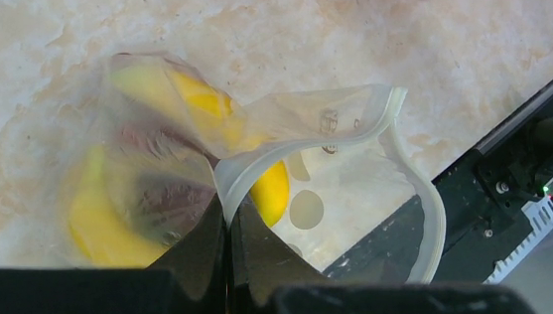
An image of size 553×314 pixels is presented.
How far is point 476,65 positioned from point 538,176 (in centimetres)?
14.3

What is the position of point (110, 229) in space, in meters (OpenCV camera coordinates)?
(-0.107, 0.046, 0.267)

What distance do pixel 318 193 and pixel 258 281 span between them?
0.35 meters

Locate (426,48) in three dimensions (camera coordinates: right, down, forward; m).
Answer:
(0.166, -0.122, 0.494)

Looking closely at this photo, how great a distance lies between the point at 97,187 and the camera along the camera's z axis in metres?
0.28

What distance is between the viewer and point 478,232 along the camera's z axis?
484mm

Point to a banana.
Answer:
(94, 235)

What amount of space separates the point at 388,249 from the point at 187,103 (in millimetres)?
266

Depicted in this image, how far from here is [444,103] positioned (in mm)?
495

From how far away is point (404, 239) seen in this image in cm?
45.0

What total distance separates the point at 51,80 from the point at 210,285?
0.33 m

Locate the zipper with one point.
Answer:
(413, 177)

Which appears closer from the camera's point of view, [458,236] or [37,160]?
[37,160]

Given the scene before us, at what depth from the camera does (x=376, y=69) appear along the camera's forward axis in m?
0.47

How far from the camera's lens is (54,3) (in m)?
0.35

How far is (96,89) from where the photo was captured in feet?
1.16

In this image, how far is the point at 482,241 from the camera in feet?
1.59

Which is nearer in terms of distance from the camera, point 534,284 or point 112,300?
point 112,300
